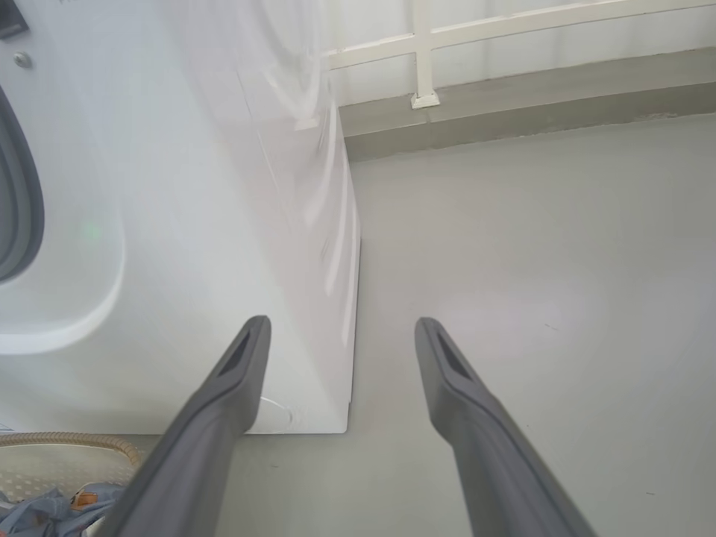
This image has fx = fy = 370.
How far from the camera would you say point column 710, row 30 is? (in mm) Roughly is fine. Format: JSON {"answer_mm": 891}
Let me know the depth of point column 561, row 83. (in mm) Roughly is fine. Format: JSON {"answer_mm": 916}
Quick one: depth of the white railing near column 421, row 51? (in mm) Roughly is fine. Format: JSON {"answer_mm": 826}
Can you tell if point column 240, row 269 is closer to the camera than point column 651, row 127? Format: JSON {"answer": true}
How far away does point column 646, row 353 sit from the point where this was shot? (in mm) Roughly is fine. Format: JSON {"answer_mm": 445}
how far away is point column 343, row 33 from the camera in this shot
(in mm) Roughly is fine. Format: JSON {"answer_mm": 833}
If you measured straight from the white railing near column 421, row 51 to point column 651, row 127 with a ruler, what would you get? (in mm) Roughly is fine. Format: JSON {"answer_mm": 532}
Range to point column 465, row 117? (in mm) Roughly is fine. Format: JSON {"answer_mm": 871}
